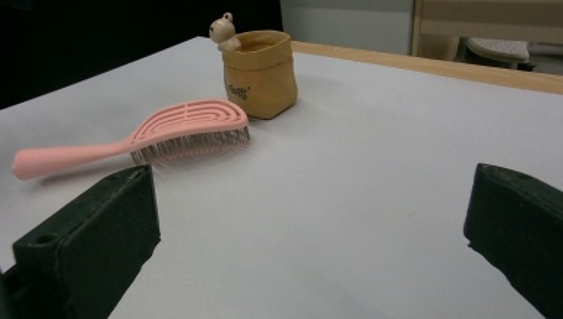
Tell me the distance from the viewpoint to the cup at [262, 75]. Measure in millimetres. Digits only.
319
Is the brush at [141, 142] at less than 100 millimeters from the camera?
nope
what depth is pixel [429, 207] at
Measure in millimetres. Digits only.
218
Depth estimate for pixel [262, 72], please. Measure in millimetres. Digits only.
318
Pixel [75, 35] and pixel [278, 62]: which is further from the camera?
pixel [75, 35]
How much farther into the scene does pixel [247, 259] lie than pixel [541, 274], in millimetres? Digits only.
145
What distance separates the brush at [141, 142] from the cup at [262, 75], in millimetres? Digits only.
133
